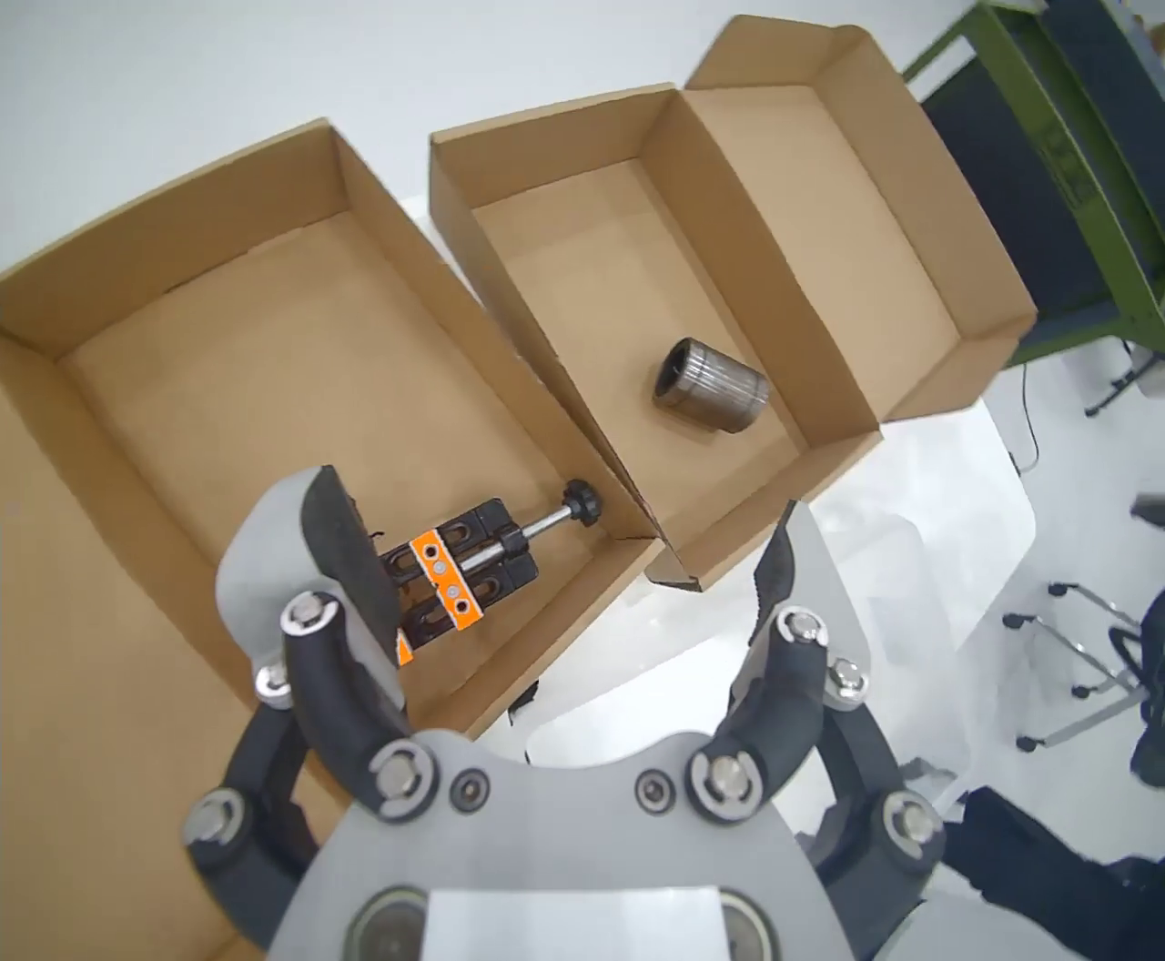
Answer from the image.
<question>How long is the grey metal cylinder located at column 717, row 391 physically (centimetres)?</question>
<answer>8.2cm</answer>
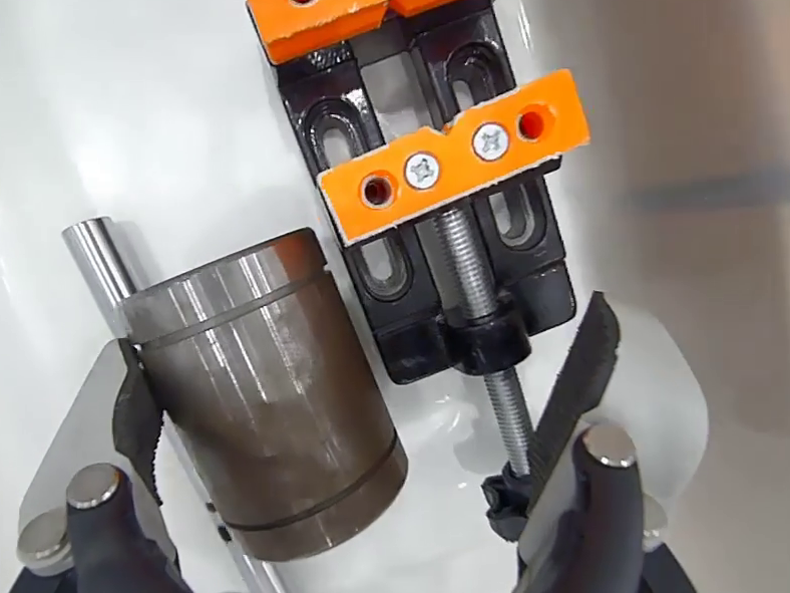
<question>How long is the cylinder located at column 253, row 358 physically (centimetres)?</question>
<answer>7.4cm</answer>
